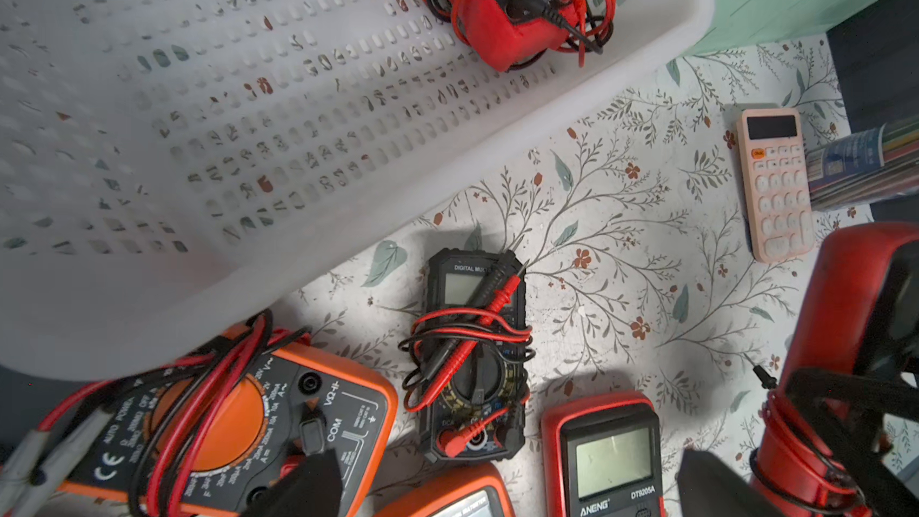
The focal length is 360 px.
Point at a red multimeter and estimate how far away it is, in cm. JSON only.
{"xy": [600, 432], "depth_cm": 24.2}
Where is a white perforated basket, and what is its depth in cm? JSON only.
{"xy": [236, 101], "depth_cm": 21.1}
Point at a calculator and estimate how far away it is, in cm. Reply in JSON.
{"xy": [770, 128], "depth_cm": 35.4}
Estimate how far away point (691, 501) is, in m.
0.091
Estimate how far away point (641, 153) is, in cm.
31.6
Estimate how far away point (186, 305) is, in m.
0.117
